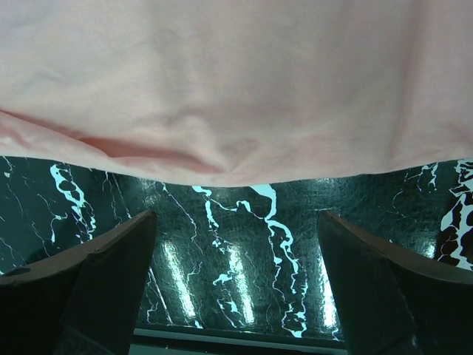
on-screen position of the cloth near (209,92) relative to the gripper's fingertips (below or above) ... above
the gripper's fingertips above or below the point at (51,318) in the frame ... above
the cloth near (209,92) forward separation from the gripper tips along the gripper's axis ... 8.3 cm
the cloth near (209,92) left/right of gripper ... left
